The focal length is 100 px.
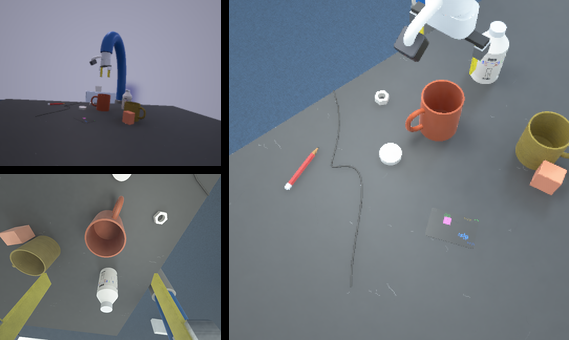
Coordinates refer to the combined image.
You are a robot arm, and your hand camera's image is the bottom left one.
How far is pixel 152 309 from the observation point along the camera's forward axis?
7.014ft

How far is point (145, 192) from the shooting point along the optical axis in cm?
21.6

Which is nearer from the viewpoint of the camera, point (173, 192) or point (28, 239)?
point (173, 192)

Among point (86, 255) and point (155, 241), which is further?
point (86, 255)

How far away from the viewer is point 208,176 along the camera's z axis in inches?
7.80

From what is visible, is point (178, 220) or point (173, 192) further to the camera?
point (178, 220)

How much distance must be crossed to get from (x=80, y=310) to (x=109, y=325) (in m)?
0.21

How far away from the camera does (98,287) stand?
0.28m

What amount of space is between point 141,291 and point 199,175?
37.1 centimetres

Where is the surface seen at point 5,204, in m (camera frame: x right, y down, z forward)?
(-0.254, -0.127, 0.236)

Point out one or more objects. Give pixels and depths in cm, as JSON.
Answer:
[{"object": "mug", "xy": [106, 232], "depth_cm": 26.4}, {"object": "nut", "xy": [162, 219], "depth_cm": 24.0}, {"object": "block", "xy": [17, 235], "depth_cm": 22.9}, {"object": "bottle", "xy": [107, 289], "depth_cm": 26.3}]

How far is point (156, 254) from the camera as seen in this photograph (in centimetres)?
30.3

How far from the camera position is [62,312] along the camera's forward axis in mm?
513

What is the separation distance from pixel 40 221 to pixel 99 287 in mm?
238

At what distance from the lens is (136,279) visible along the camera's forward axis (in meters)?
0.36

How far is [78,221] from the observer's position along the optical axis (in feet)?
0.83

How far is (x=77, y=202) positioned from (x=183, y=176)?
0.758ft

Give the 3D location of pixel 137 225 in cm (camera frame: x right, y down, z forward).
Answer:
(7.0, -8.2, 25.5)
